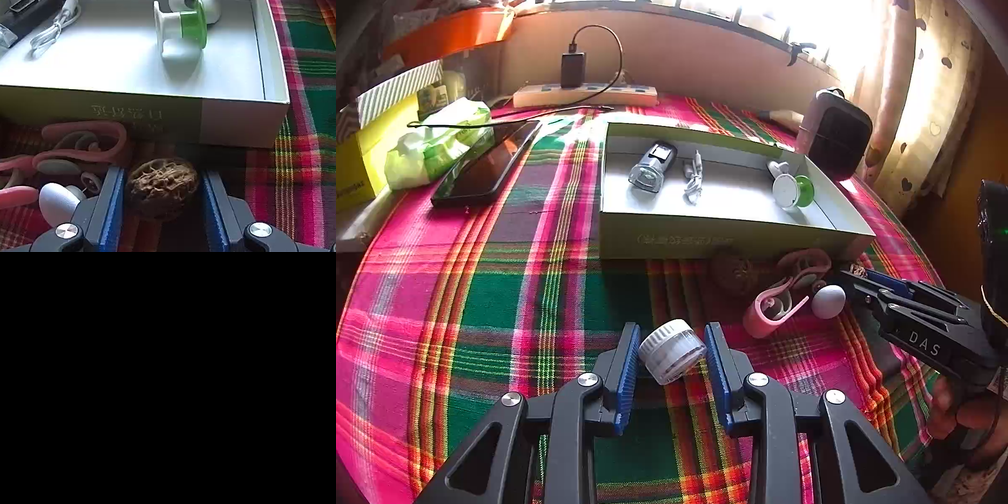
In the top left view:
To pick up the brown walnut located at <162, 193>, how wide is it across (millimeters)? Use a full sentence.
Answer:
Edge to edge, the brown walnut located at <162, 193> spans 24 mm.
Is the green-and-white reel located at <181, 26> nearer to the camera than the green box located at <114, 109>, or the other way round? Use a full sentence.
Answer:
Between the green box located at <114, 109> and the green-and-white reel located at <181, 26>, the one closer to the camera is the green box.
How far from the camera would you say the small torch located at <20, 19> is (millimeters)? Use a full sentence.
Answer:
Seen from the camera, the small torch located at <20, 19> lies at a depth of 211 mm.
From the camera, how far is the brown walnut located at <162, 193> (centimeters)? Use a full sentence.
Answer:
Looking through the camera, the brown walnut located at <162, 193> is about 11 cm away.
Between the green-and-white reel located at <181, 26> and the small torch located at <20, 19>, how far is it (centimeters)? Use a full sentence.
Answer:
Going straight from the small torch located at <20, 19> to the green-and-white reel located at <181, 26> covers 13 cm.
